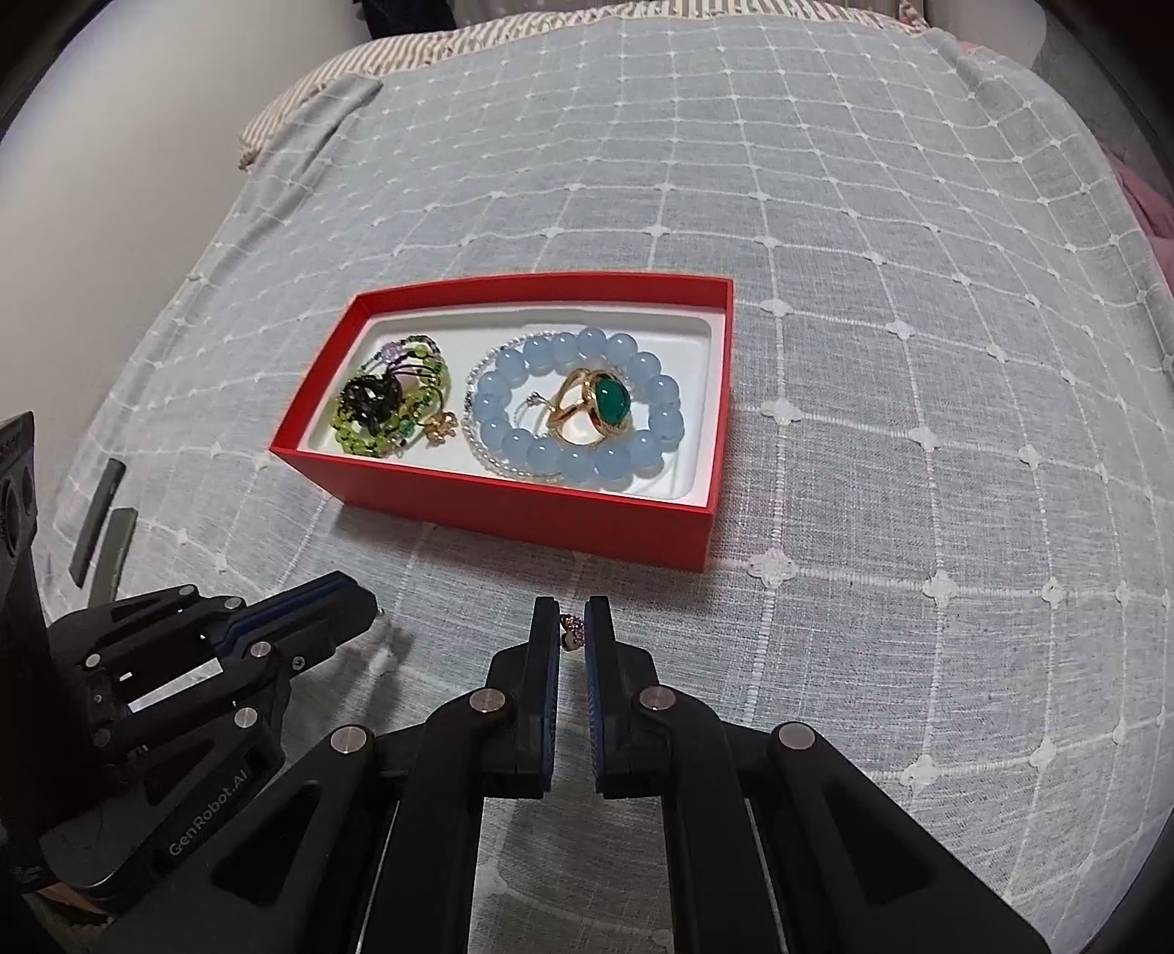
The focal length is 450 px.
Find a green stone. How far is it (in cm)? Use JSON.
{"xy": [613, 402], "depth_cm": 14.0}
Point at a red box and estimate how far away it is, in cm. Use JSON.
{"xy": [593, 521], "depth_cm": 13.5}
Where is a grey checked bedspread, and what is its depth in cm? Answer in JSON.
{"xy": [939, 574], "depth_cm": 12.9}
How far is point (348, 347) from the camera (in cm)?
19.6
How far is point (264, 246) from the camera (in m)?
0.484
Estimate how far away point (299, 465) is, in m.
0.169
